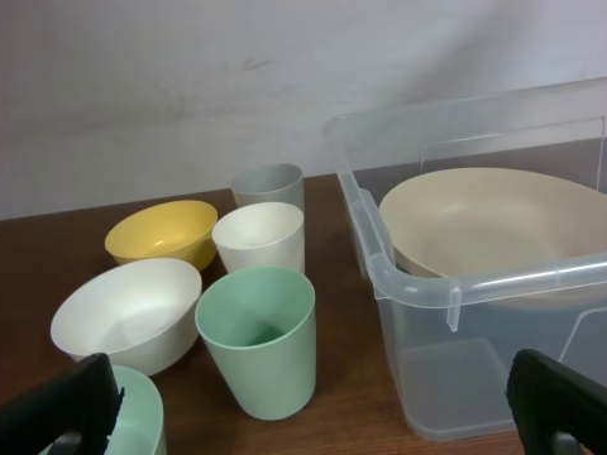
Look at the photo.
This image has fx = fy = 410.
(1) Suppose the camera sits at the origin with axes x right, y down, z forward. Where, in millimeters, is the green cup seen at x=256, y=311?
Solution: (-45, 59, 295)
